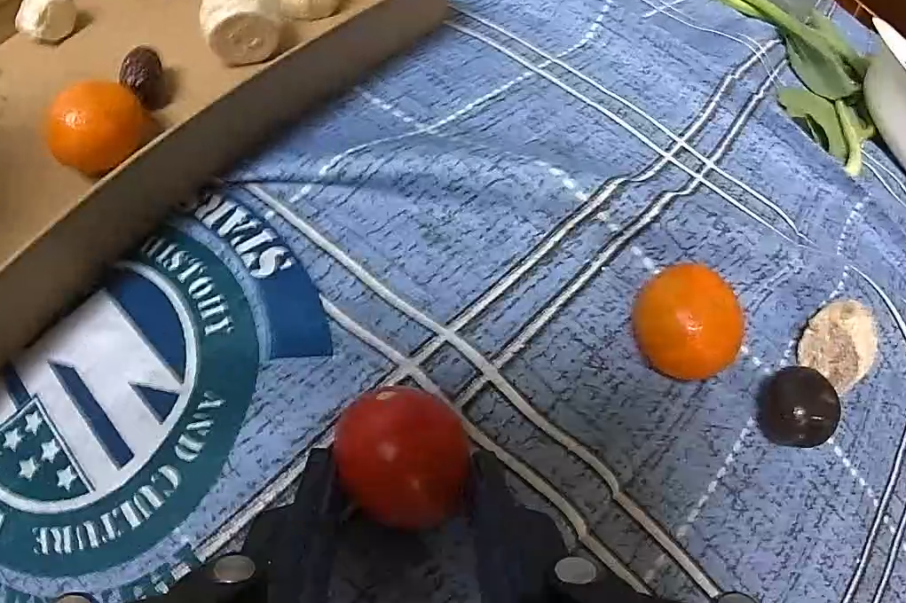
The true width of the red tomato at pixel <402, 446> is 28 millimetres.
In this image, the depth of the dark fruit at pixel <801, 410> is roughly 124 millimetres.
